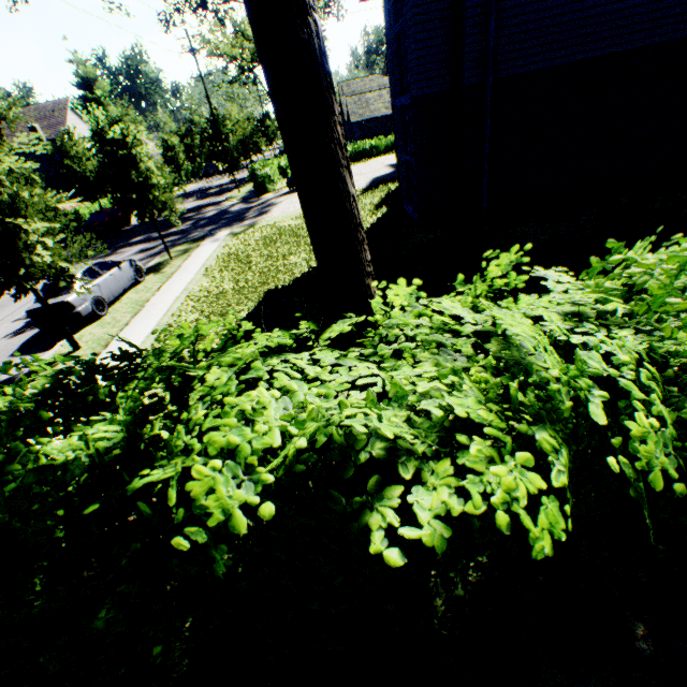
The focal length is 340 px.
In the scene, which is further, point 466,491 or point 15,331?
point 15,331

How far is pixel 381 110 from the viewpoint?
119ft

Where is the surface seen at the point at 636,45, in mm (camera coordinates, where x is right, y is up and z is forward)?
(7484, 7622, 8789)

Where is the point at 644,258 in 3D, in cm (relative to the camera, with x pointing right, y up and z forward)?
(302, 85, 344)

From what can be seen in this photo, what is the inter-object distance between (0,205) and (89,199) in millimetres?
26955

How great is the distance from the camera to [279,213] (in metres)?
20.7

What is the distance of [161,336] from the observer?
10.2 metres

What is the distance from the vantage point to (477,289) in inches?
127

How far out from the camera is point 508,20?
8.38 metres

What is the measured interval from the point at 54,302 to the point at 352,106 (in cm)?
3658

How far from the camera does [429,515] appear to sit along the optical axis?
1.68m

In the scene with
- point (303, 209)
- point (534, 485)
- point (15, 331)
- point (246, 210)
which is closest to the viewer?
point (534, 485)

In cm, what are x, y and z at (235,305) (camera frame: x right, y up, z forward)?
(-345, 122, 1098)

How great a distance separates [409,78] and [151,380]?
11394 mm

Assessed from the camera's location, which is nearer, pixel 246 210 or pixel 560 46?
pixel 560 46

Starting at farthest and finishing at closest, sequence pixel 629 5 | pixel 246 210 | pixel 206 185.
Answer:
pixel 206 185, pixel 246 210, pixel 629 5

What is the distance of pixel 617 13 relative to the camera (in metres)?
8.43

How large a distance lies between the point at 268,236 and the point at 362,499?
1663 cm

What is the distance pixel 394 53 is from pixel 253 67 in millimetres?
39592

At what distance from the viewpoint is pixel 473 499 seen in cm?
151

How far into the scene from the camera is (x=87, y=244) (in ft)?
32.9

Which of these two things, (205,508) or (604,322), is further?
(604,322)

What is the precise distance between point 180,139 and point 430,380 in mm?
58694
